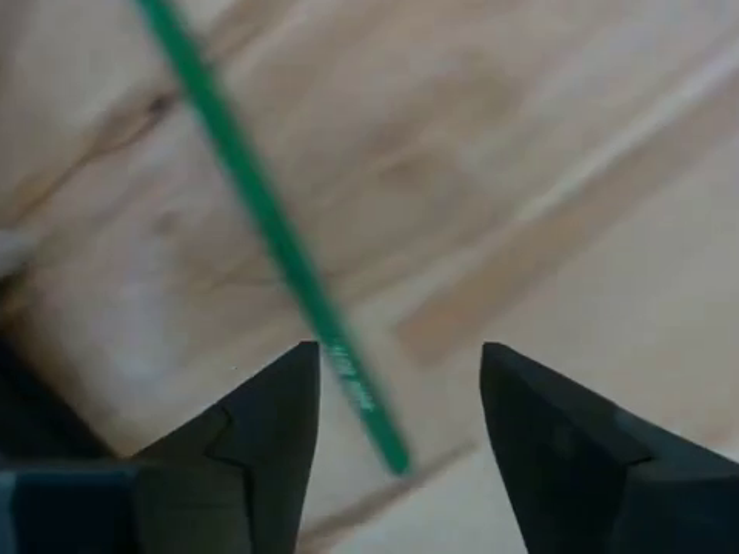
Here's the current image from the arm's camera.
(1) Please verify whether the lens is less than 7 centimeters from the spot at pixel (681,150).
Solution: Nope
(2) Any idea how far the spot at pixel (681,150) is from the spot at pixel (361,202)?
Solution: 85 millimeters
